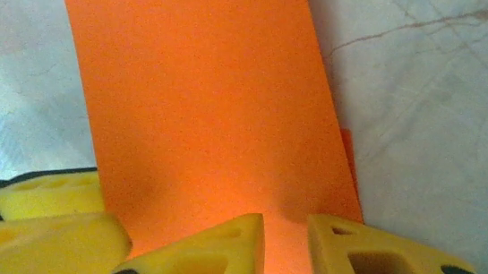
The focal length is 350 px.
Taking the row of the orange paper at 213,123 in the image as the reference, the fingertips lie below it.
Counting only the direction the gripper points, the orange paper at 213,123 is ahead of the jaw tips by 1.6 centimetres.
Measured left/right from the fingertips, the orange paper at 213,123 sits 2.0 centimetres to the left.
